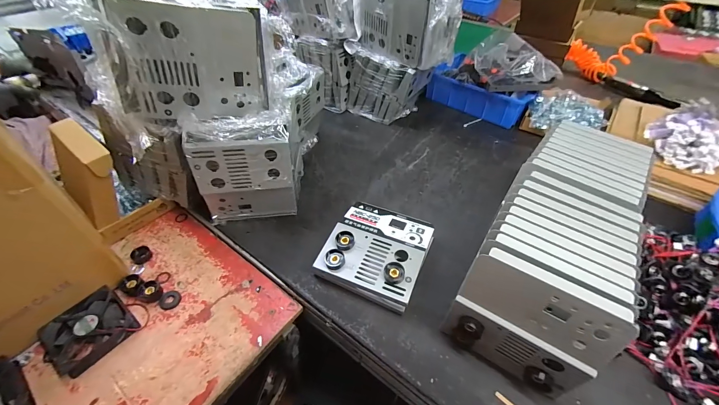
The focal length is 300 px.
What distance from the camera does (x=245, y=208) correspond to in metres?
0.575

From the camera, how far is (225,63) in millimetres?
450

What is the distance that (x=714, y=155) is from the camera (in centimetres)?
61.5

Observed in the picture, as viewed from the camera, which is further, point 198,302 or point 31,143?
point 31,143

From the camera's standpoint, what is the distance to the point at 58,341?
1.434 feet

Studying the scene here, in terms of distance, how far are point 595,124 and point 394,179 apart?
570mm

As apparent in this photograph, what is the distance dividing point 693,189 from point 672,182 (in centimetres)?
3.8

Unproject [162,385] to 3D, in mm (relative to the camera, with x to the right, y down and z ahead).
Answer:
(-269, 250, 413)

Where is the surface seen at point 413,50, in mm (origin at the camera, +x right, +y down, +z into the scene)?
(124, -353, 701)

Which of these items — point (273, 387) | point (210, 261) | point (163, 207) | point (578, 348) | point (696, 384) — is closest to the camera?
point (578, 348)

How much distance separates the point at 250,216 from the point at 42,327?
327 millimetres

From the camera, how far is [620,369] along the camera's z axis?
414mm

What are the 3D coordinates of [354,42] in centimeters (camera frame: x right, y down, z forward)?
(-1.2, -40.5, 76.5)

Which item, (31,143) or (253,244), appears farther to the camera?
(31,143)

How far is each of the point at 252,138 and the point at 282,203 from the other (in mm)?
159

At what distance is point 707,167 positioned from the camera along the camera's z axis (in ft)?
2.077

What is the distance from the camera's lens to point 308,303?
0.483 meters

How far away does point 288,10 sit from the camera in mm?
820

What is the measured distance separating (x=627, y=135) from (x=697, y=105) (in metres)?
0.137

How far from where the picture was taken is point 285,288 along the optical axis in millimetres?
500

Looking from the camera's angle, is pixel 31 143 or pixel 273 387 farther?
pixel 31 143

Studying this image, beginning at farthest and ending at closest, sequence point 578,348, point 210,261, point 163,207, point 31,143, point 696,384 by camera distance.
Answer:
point 31,143, point 163,207, point 210,261, point 696,384, point 578,348

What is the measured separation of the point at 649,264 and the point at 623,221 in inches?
6.57
